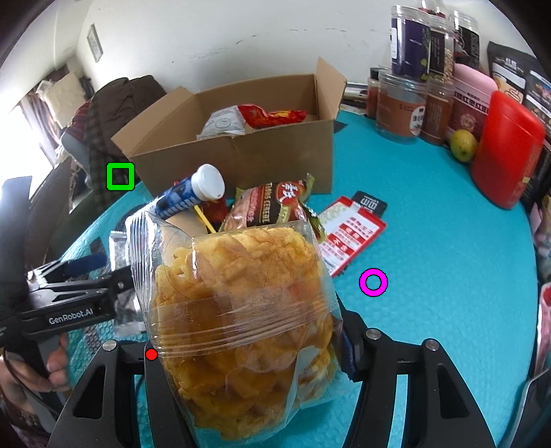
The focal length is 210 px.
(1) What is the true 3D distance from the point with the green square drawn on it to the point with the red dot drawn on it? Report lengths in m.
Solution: approx. 0.783 m
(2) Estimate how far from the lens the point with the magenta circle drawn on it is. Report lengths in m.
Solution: approx. 0.158 m
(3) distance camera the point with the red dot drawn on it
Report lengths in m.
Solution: approx. 0.061 m
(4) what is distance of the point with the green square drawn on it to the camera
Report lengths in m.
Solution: approx. 0.604 m
